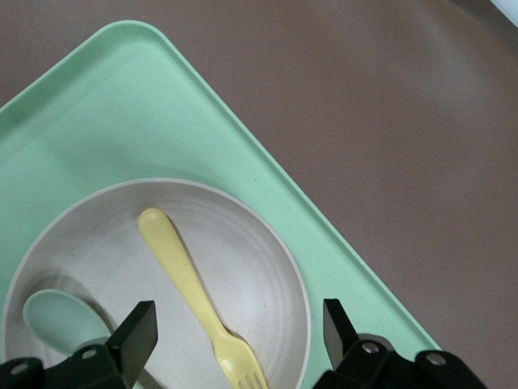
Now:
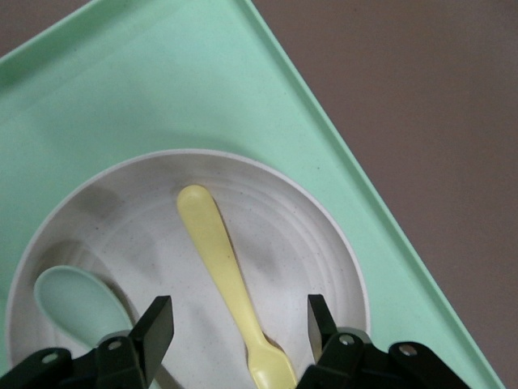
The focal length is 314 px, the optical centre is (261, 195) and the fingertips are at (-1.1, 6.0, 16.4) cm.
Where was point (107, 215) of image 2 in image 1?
[81, 242]
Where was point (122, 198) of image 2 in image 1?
[92, 227]
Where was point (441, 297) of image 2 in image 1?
[375, 277]
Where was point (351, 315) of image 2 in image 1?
[295, 301]
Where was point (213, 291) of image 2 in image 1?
[178, 296]
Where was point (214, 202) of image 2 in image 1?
[170, 220]
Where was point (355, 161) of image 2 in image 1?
[285, 173]
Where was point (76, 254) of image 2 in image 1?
[58, 279]
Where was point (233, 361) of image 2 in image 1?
[202, 354]
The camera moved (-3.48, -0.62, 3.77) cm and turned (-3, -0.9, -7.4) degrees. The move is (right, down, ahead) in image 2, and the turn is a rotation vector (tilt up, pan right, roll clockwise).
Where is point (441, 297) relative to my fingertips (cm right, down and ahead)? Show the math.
Match in image 1: (375, 277)
Lens distortion: small
Without the rotation = (375, 277) rotated by (3, 0.9, 7.4) degrees = (369, 274)
Disparity in x = 369 − 441 = -72 px
Pixels from centre = 369 − 261 = 108 px
Depth = (focal length × move right − pixels from centre × move ahead) / disparity = (314 × (-3.48) − 108 × 3.77) / (-72) = (-1092.72 − 407.16) / (-72) = -1499.88 / (-72) = 20.8 cm
Right of the camera ≈ 12.1 cm
Down from the camera ≈ 6.8 cm
Offset = (right, down, depth) − fingertips = (12.1, 6.8, 20.8) − (-1.1, 6.0, 16.4) = (13.2, 0.8, 4.4) cm
Between the fingers? no
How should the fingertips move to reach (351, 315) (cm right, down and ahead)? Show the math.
Match in image 1: (295, 301)
Lens distortion: small
Without the rotation = (295, 301) rotated by (3, 0.9, 7.4) degrees = (287, 287)
Disparity in x = 287 − 351 = -64 px
Pixels from centre = 287 − 261 = 26 px
Depth = (focal length × move right − pixels from centre × move ahead) / disparity = (314 × (-3.48) − 26 × 3.77) / (-64) = (-1092.72 − 98.02) / (-64) = -1190.74 / (-64) = 18.6 cm
Right of the camera = (x − centre x) × depth / focal length = (351 − 261) × 18.6 / 314 = 5.3 cm
Down from the camera = (y − centre y) × depth / focal length = (315 − 195) × 18.6 / 314 = 7.1 cm
Offset = (right, down, depth) − fingertips = (5.3, 7.1, 18.6) − (-1.1, 6.0, 16.4) = (6.4, 1.1, 2.2) cm
Between the fingers? no
